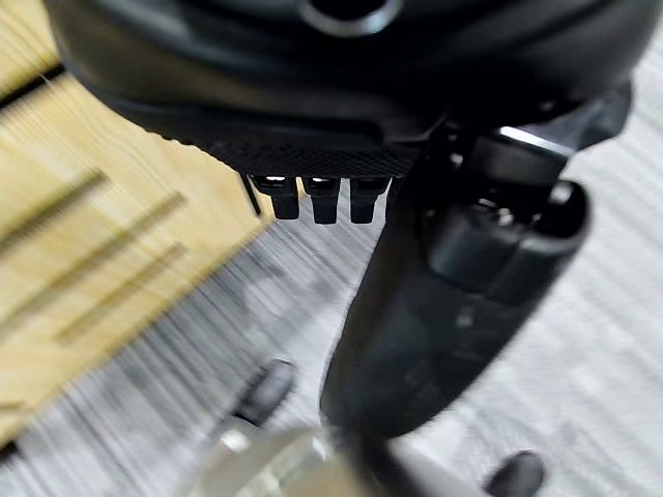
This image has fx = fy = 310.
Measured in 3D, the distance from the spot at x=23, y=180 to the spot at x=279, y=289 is 441 millimeters.
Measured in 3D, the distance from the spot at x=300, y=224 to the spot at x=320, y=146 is 637 millimeters.
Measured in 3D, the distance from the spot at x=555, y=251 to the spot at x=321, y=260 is 630 millimeters.
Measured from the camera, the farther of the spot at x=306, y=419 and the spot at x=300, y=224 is the spot at x=300, y=224.
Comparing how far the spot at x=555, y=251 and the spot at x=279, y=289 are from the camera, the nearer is the spot at x=555, y=251.
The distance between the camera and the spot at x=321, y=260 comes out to 672 millimeters.
